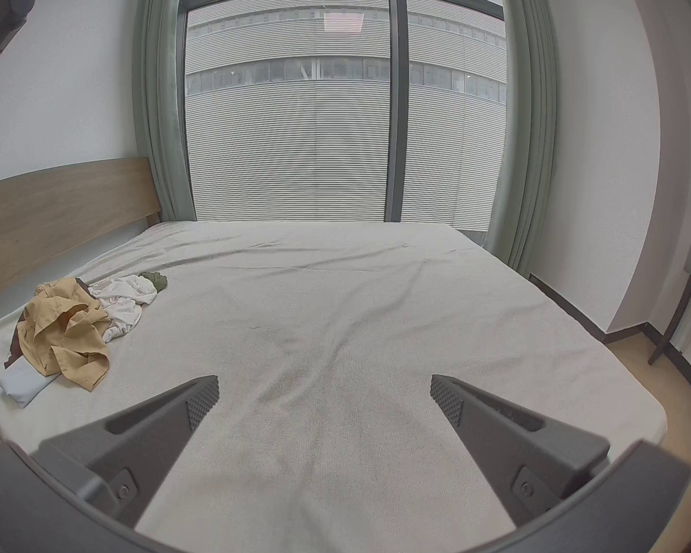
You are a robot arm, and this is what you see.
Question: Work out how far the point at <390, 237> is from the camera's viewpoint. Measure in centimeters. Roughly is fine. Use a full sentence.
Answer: The point at <390, 237> is at a depth of 110 cm.

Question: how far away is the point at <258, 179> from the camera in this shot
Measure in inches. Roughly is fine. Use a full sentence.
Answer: In camera coordinates, the point at <258, 179> has a depth of 53 in.

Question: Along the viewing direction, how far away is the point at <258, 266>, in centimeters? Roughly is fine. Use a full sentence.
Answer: The camera is separated from the point at <258, 266> by 77 cm.

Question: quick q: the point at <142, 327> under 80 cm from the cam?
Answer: Yes.

